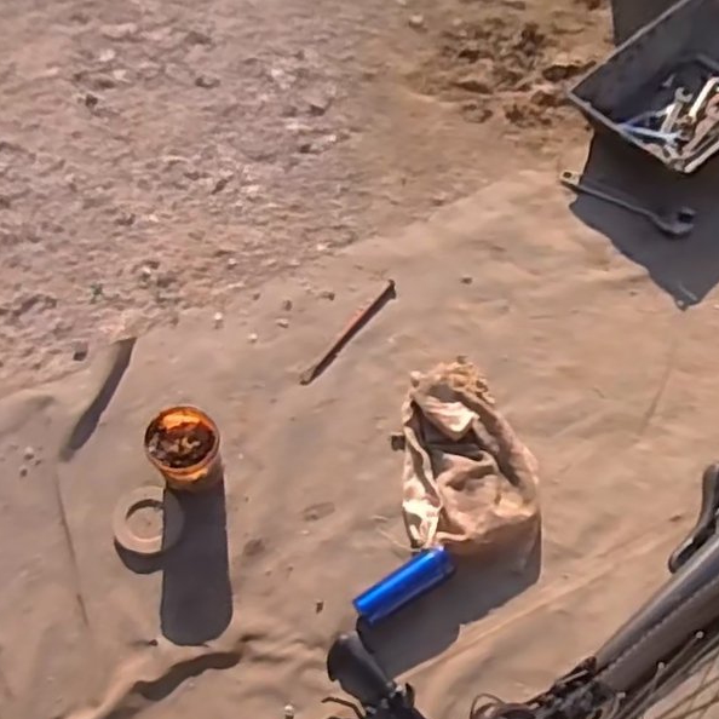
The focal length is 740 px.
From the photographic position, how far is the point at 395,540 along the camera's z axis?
126.2cm

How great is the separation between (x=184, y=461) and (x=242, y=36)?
1.104 m

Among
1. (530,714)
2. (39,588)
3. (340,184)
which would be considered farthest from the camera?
(340,184)

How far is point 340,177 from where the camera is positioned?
67.42 inches

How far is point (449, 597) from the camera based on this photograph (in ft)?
3.913

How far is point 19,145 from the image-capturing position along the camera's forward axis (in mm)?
1708

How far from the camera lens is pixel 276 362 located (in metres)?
1.461

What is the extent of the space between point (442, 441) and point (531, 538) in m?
0.233

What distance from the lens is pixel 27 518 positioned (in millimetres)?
1274

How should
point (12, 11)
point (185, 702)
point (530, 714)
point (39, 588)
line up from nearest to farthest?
1. point (530, 714)
2. point (185, 702)
3. point (39, 588)
4. point (12, 11)

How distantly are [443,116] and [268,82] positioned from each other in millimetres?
392

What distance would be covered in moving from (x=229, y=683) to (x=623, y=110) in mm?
1461

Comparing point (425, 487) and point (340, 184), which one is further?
point (340, 184)

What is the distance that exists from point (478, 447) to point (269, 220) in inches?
26.21

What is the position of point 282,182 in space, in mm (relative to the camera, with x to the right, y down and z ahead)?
(-167, -345, 1695)

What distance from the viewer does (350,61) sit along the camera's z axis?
6.138 feet

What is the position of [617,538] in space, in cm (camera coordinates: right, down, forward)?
(44.8, 31.9, 127.0)

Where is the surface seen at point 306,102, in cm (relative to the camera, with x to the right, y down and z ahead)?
(-12.1, -52.7, 180.1)

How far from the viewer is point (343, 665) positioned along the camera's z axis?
1132mm

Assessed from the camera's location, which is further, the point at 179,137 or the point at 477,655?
the point at 179,137

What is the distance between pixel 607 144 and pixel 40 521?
1.401m

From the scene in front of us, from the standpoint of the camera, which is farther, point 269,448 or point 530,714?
point 269,448

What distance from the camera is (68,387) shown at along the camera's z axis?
1.394 metres
